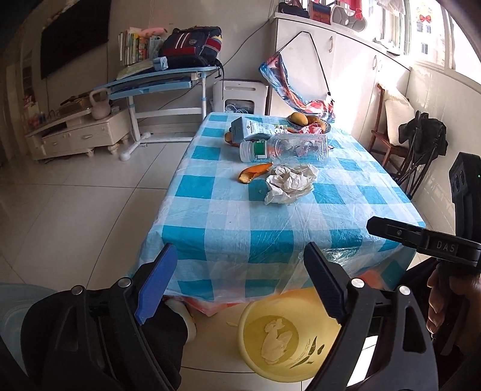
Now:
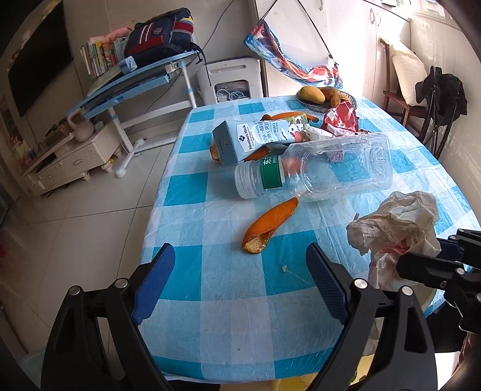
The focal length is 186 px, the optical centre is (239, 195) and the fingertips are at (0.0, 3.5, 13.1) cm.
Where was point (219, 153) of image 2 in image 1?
[233, 135]
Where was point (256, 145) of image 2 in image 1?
[254, 132]
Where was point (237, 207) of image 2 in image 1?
[237, 164]
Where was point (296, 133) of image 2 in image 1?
[278, 133]
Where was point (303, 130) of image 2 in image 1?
[282, 133]
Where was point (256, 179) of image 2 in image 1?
[251, 150]
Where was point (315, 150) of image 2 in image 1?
[287, 144]
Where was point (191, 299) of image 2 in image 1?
[205, 198]
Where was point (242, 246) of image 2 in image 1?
[238, 178]
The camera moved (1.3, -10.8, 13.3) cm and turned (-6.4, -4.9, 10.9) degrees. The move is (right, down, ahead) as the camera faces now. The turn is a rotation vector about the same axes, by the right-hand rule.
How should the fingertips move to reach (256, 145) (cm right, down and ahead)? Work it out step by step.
Same point in image 1: (254, 132)
Lens distortion: too large to triangulate
Estimated depth ≈ 17.8 cm
Right of the camera = (x − centre x) × depth ÷ focal length = (256 − 239) × 17.8 ÷ 186 = 1.6 cm
Down from the camera = (y − centre y) × depth ÷ focal length = (145 − 195) × 17.8 ÷ 186 = -4.8 cm
From the fingertips = (right, down, depth) − fingertips = (1.6, -4.8, 17.8) − (0.0, 3.5, 13.1) = (1.6, -8.3, 4.7) cm
Between the fingers? no
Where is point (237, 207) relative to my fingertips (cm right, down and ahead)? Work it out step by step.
Same point in image 1: (237, 164)
Lens distortion: small
Without the rotation = (237, 164) rotated by (6.4, 4.9, -10.9) degrees = (245, 142)
Shift in y = 142 − 207 = -65 px
Pixels from centre = 142 − 195 = -53 px
Depth = (focal length × move down − pixels from centre × move ahead) ÷ shift = (186 × (-10.8) − (-53) × 13.3) ÷ (-65) = (-2008.8 − (-704.9)) ÷ (-65) = -1303.9 ÷ (-65) = 20.1 cm
Right of the camera = (x − centre x) × depth ÷ focal length = (237 − 239) × 20.1 ÷ 186 = -0.2 cm
Down from the camera = (y − centre y) × depth ÷ focal length = (207 − 195) × 20.1 ÷ 186 = 1.3 cm
From the fingertips = (right, down, depth) − fingertips = (-0.2, 1.3, 20.1) − (0.0, 3.5, 13.1) = (-0.2, -2.2, 7.0) cm
Between the fingers? no
